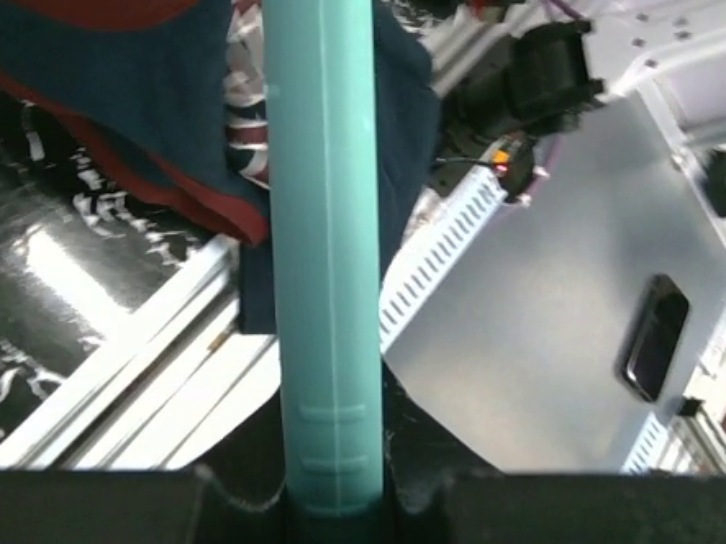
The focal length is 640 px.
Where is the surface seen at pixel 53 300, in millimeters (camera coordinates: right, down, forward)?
(-203, 19, 415)

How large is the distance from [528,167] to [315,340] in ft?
2.087

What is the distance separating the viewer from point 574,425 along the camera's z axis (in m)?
0.685

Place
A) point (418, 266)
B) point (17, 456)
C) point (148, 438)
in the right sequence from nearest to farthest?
point (17, 456) < point (148, 438) < point (418, 266)

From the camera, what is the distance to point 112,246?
43.9 centimetres

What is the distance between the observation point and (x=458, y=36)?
63.8 centimetres

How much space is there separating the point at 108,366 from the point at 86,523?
0.434 metres

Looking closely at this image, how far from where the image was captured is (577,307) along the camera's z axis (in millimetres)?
702

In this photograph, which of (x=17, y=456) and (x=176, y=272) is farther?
(x=176, y=272)

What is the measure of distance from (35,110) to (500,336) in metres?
0.448

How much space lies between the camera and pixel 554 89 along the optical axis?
0.513 meters

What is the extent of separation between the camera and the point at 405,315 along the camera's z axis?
1.872 ft

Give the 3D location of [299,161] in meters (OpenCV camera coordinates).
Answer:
(-0.006, -0.011, 0.063)

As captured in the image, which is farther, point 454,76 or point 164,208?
point 454,76

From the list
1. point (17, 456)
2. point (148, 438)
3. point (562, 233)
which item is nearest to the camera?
point (17, 456)

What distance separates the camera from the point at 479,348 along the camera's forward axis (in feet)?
2.026

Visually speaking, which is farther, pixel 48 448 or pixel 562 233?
pixel 562 233

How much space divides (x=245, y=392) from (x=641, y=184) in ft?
1.847

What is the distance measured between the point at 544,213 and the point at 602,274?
11.1 centimetres

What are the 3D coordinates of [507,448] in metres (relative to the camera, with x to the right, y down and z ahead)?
(0.142, 0.173, 0.626)

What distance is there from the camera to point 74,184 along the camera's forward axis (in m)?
0.428

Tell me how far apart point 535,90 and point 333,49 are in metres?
0.500

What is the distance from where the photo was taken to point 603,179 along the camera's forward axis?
0.745 metres
